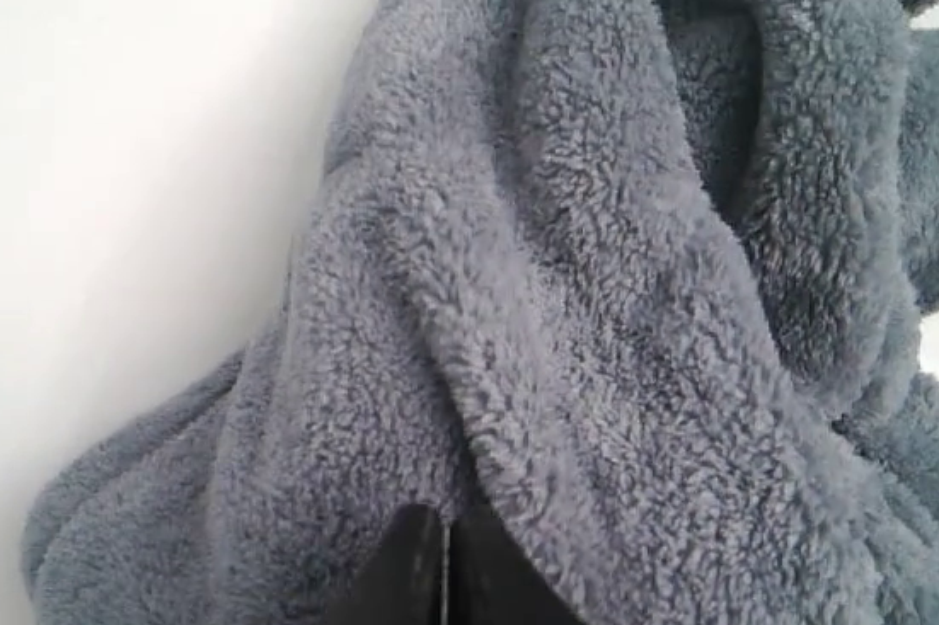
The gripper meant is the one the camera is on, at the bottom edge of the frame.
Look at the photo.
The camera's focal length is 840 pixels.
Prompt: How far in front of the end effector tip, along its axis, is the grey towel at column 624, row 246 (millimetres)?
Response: Roughly 50 mm.

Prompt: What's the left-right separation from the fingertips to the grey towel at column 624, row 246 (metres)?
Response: My estimate is 0.033 m right.

